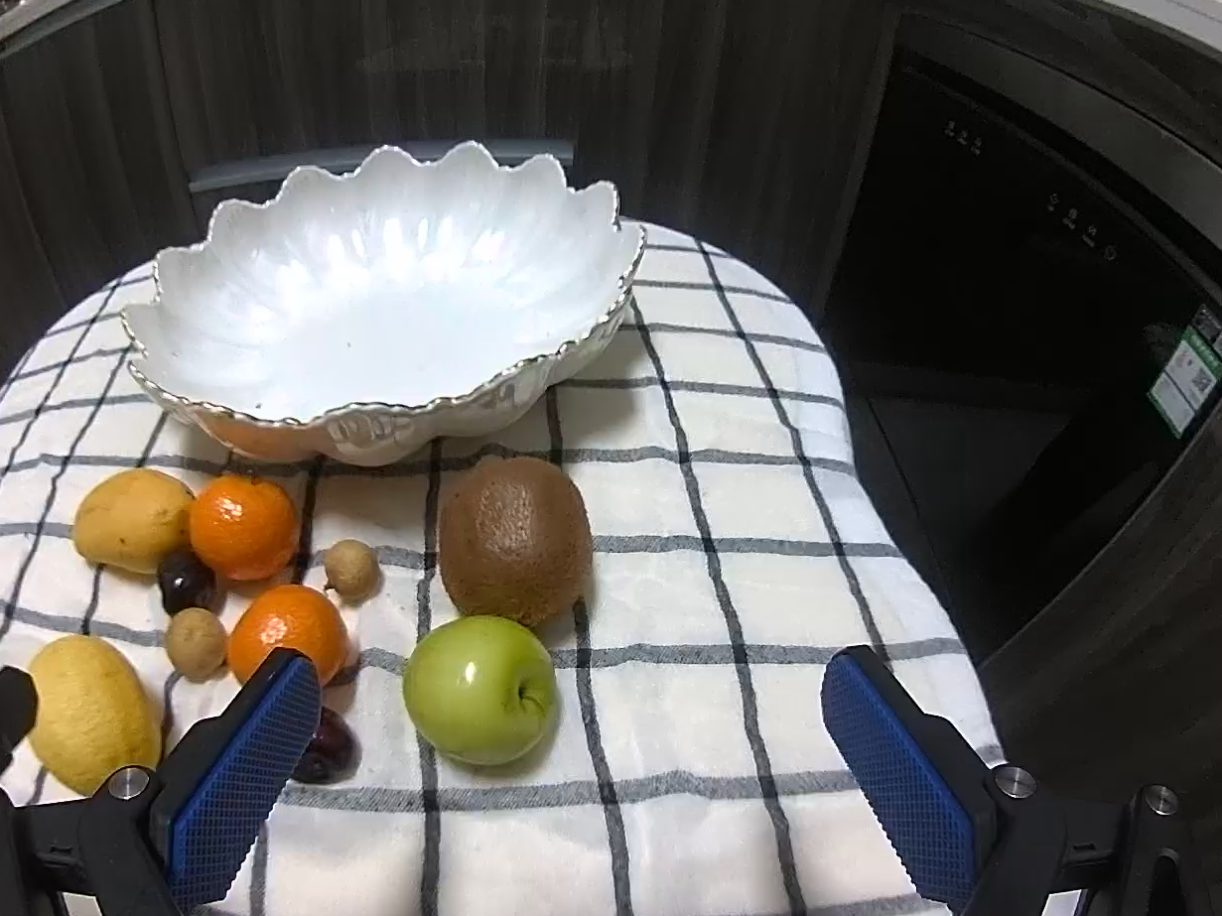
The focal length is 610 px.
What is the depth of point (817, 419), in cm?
31.7
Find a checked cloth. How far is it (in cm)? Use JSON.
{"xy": [673, 893], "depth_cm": 16.2}
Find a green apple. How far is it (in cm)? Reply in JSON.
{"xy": [480, 679], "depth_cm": 17.1}
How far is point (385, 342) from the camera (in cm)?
33.5
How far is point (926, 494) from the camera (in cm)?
62.7
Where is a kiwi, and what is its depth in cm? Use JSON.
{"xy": [513, 526], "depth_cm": 20.6}
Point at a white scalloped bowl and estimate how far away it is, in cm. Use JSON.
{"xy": [375, 311], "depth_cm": 35.8}
